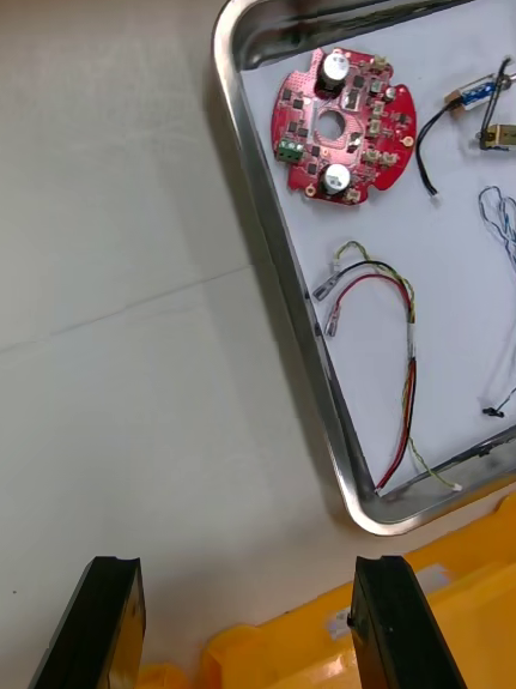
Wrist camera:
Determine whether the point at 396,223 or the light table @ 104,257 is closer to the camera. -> the light table @ 104,257
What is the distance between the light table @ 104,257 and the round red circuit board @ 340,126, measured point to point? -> 6.6 in
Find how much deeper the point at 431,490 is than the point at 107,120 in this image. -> 2.7 in
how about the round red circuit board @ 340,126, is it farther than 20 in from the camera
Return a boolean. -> false
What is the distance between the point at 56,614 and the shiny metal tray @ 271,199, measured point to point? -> 11.5 in
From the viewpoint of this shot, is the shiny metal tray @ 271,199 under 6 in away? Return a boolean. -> false
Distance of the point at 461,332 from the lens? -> 13.5 in
